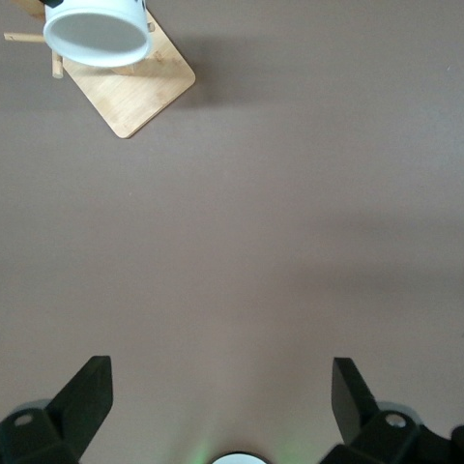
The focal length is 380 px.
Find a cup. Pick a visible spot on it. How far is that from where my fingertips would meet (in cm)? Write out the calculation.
Where the fingertips would meet: at (222, 377), depth: about 16.4 cm
Cup: at (95, 34), depth: about 35.7 cm
Ahead = object depth - fingertip depth = 35.7 - 16.4 = 19.3 cm
Right of the fingertips: about -13.4 cm
Down from the fingertips: about -25.6 cm
Distance = sqrt(ahead^2 + right^2 + down^2) = sqrt(19.3^2 + (-13.4)^2 + (-25.6)^2) = 34.7 cm
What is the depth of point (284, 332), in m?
0.663
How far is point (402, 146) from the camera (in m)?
0.599
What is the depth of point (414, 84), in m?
0.582
